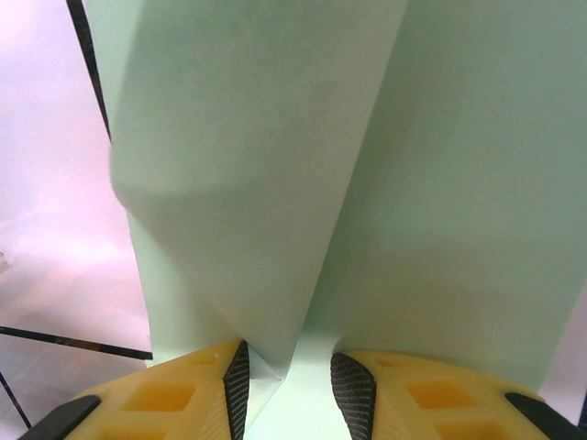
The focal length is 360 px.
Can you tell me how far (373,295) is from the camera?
0.078m

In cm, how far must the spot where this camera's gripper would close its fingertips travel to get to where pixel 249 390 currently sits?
2.1

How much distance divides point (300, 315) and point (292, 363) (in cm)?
1.5

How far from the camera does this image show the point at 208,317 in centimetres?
9.4

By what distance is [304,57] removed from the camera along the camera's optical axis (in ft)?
0.203

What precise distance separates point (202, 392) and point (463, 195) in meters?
0.059

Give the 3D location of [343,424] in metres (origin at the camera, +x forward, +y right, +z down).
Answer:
(0.097, 0.014, 0.054)

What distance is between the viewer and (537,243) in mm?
63

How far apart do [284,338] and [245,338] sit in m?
0.011

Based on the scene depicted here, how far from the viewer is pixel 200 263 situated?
0.086 meters

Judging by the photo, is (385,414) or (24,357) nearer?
(385,414)

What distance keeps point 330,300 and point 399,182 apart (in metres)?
0.031

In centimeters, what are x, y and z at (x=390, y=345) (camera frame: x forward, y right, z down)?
(8.2, 2.2, 2.8)

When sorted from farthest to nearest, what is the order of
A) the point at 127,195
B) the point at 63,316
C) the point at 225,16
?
the point at 63,316
the point at 127,195
the point at 225,16

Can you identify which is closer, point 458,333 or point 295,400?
point 458,333

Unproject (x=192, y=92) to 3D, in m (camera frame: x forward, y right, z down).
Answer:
(0.068, -0.019, -0.025)

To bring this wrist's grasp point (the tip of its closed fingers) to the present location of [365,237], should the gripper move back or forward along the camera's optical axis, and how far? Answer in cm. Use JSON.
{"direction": "back", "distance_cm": 1.9}

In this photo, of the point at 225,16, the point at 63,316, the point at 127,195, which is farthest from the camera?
the point at 63,316

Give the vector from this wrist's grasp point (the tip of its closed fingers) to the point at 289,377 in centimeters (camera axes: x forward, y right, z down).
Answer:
(0.4, -0.3, 0.7)

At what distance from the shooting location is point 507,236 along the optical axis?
65 mm

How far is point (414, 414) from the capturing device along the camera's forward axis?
57 mm

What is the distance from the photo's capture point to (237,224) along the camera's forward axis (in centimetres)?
7.9

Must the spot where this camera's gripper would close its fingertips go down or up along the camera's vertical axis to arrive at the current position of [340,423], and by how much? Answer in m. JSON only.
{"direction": "down", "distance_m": 0.019}

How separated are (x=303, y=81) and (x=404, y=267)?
0.135 feet

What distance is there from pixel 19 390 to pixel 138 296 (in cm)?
9.3

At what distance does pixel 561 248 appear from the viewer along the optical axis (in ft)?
0.204

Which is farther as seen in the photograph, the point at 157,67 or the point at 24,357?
the point at 24,357
